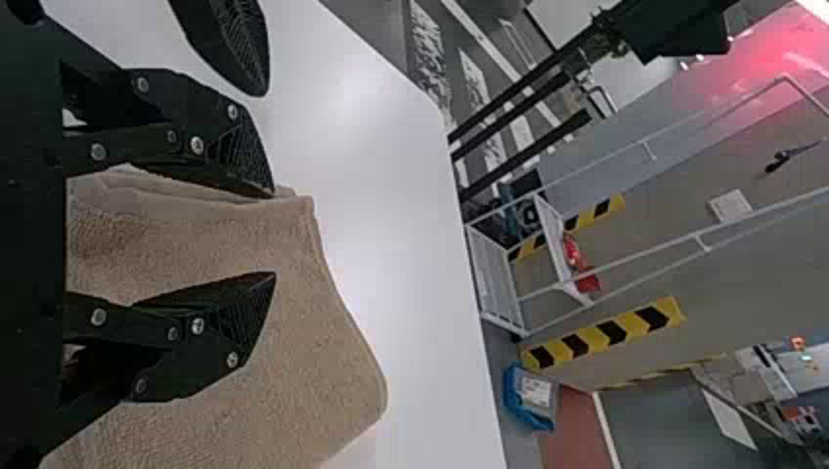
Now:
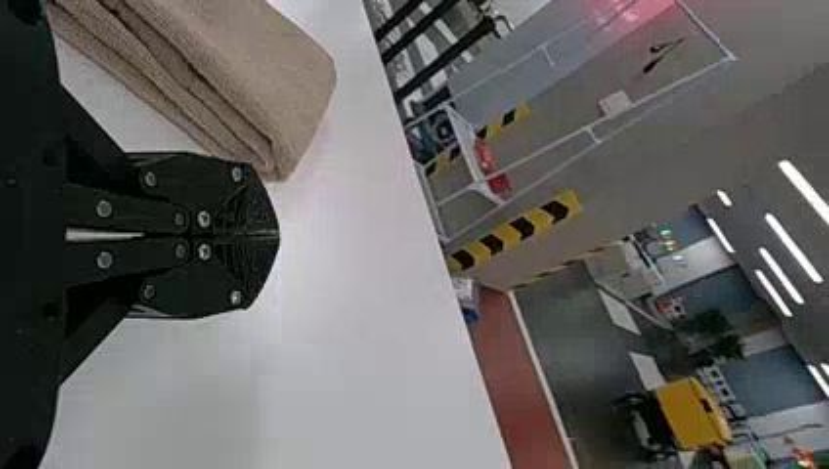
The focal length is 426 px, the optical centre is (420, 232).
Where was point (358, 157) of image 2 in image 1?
[418, 371]
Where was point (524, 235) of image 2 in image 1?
[614, 340]
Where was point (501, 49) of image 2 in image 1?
[600, 138]
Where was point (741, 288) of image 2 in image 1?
out of view
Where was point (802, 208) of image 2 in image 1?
out of view
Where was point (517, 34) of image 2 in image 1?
[614, 121]
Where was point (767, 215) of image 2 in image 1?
out of view
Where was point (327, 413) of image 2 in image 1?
out of view
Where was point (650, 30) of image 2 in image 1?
[774, 126]
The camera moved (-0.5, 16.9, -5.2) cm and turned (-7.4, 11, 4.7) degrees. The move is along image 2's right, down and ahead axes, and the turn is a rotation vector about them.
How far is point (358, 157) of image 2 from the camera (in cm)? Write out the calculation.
In image 1: (418, 371)
Lens distortion: small
Without the rotation = (418, 371) rotated by (7.4, -11, -4.7) degrees = (346, 317)
Parallax in y = 317 − 157 = 160 px
Pixels from centre = 317 − 232 = 85 px
Depth = (focal length × move down − pixels from centre × move ahead) ÷ parallax = (426 × 16.9 − 85 × (-5.2)) ÷ 160 = (7199.4 − (-442)) ÷ 160 = 7641.4 ÷ 160 = 47.8 cm
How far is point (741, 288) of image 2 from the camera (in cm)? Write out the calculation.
In image 1: out of view, so can't triangulate
Depth by eye ≈ 1210.5 cm
